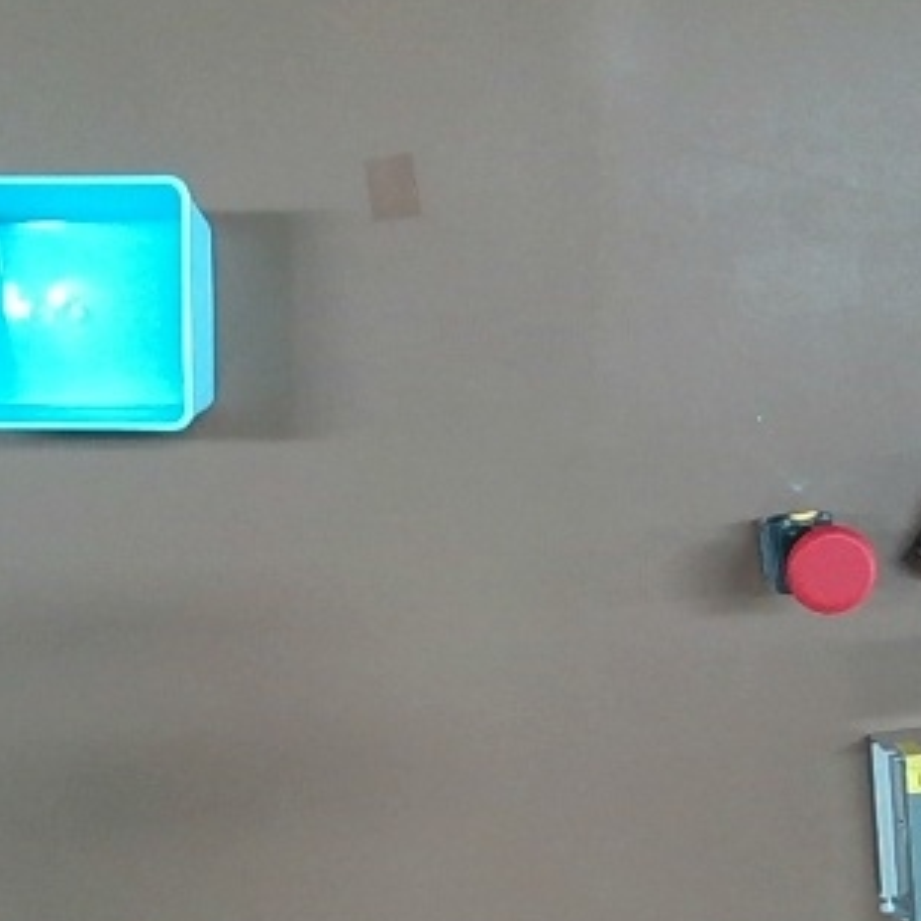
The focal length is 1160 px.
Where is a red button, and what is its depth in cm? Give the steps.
Pixel: (833, 568)
Edges: (785, 570), (877, 570)
Apparent size = 877 − 785 = 92 px
Real size ≈ 4.0 cm
Distance from the camera = focal length × real size / apparent size = 1160 × 4.0 / 92 = 50.4 cm
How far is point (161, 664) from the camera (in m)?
0.586
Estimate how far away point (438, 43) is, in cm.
54.3
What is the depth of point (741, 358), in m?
0.560
